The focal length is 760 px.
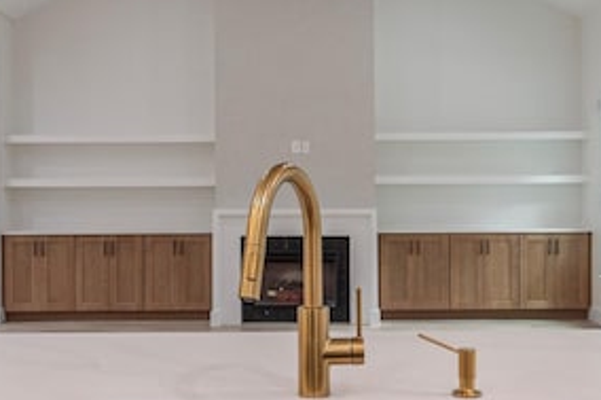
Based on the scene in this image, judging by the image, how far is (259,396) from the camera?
1.13m

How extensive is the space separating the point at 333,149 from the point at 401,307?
5.23 feet

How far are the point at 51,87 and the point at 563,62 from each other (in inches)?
196

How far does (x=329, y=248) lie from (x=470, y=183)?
159 cm

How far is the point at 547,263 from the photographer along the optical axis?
6996mm

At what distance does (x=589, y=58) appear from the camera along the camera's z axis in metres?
7.12

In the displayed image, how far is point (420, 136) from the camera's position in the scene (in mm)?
7173

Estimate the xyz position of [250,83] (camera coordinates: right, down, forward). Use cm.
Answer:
(-44, -104, 683)

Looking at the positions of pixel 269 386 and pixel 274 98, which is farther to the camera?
pixel 274 98

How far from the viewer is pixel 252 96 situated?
6.83 meters

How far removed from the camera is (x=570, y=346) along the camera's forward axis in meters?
1.49

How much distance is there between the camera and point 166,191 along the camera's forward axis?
7.36m

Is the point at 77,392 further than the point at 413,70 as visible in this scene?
No

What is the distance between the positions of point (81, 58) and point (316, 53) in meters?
2.33

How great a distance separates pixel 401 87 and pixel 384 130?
1.47 ft

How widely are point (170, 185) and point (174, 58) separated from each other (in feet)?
4.14

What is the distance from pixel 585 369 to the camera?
129 centimetres

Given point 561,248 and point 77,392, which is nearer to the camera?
point 77,392

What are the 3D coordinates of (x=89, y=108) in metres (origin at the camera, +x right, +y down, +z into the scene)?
(-2.04, -0.88, 7.43)

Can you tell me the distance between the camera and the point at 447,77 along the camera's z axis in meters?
7.47

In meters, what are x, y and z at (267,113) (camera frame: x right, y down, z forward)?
(-0.29, -0.78, 6.83)
